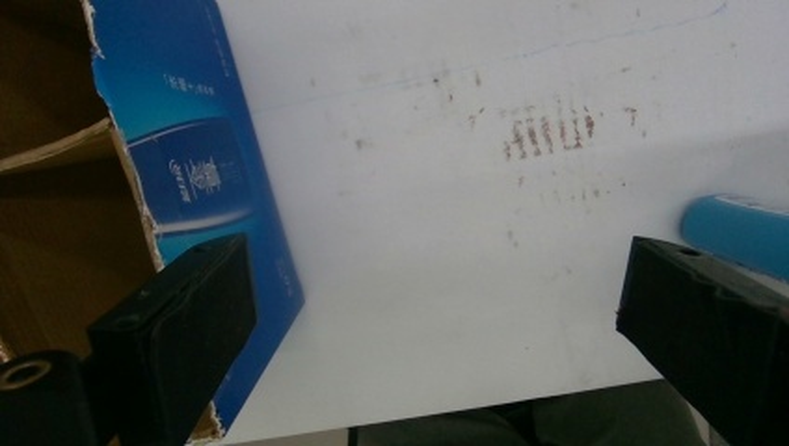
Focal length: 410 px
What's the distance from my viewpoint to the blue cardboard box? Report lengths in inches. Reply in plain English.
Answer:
The camera is 8.1 inches from the blue cardboard box.
